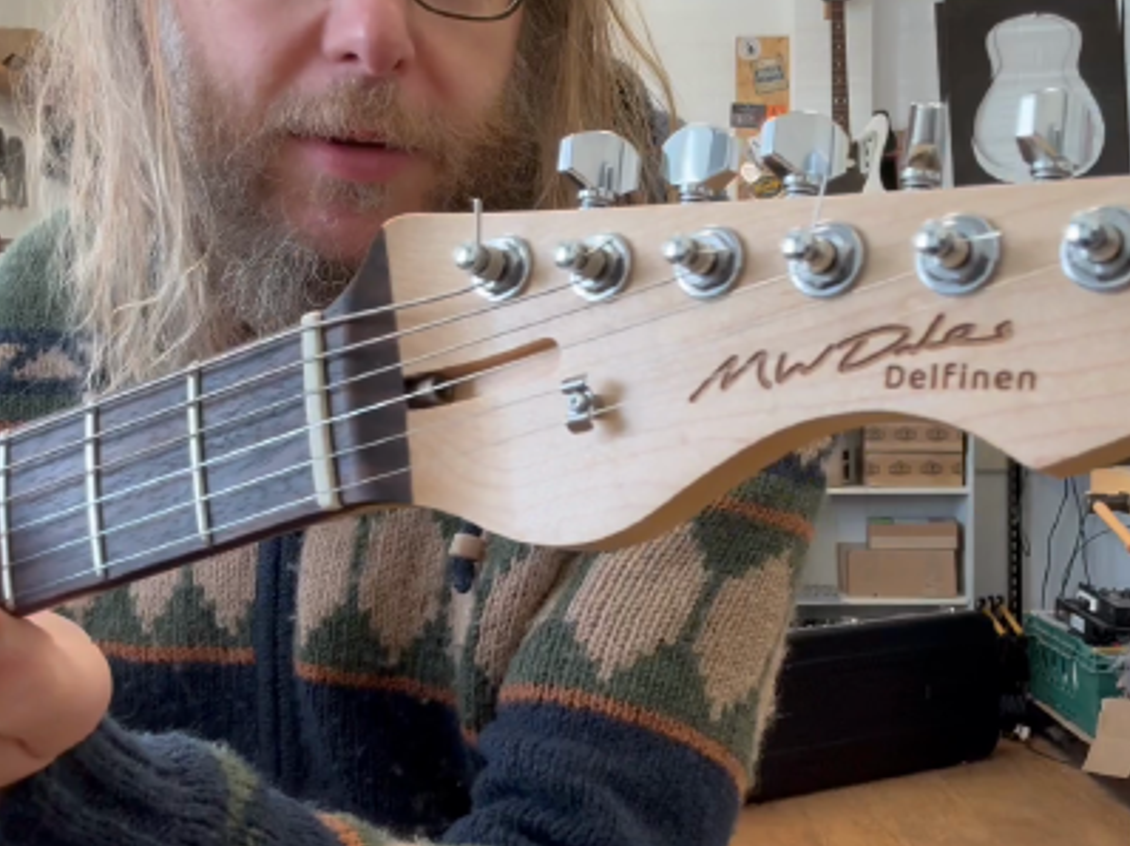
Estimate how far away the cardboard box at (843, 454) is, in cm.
350.8
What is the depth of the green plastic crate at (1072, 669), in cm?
304.1
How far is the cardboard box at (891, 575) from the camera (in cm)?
345.9
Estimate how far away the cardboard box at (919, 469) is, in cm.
344.1
